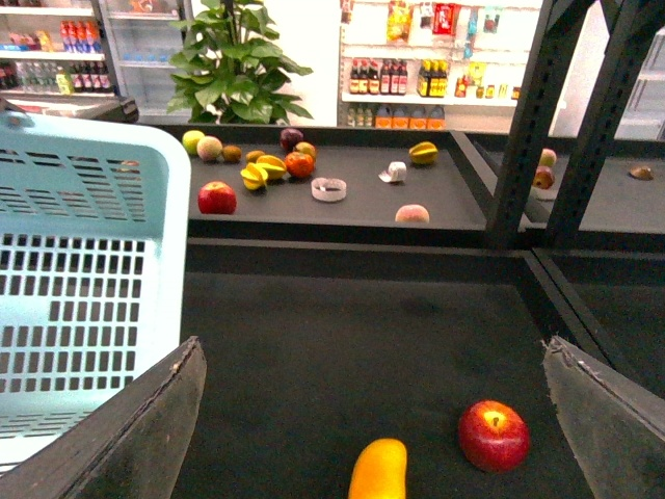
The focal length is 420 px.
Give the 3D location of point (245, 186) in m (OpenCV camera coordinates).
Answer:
(-0.246, -0.192, 1.170)

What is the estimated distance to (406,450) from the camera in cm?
52.2

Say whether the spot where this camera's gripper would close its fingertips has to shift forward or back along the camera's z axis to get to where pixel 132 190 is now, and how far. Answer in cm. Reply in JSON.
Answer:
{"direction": "forward", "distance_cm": 29.8}

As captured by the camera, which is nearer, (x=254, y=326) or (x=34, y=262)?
(x=34, y=262)

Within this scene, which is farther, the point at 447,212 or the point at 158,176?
the point at 447,212

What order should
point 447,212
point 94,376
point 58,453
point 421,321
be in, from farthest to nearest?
point 447,212, point 421,321, point 94,376, point 58,453

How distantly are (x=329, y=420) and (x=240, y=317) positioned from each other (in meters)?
0.25

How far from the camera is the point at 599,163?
2.484 ft

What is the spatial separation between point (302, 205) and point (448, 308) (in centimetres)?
49.6

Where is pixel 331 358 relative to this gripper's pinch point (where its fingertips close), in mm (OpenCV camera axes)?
(-9, 141, 553)

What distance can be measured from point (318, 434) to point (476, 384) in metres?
0.25

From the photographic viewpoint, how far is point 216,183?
102.6 cm

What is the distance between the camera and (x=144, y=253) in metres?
0.49

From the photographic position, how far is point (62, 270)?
1.549 feet

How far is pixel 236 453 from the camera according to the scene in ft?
1.69

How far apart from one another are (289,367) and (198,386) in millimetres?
558

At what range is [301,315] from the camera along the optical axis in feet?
2.41

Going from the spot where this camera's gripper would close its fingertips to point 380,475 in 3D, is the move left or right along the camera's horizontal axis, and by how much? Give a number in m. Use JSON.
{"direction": "right", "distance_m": 0.045}

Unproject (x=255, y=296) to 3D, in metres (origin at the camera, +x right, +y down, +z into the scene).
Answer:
(-0.145, 0.078, 0.771)

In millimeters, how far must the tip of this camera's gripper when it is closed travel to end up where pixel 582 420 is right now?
48

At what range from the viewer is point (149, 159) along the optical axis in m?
0.35

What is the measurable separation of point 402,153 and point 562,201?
70.6 centimetres

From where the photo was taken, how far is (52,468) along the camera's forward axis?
0.06 m

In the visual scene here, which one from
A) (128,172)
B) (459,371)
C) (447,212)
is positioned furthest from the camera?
(447,212)

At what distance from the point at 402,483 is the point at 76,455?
1.524 feet

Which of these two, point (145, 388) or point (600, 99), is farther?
point (600, 99)

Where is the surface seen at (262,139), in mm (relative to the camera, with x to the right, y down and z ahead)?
(-258, -419, 1510)
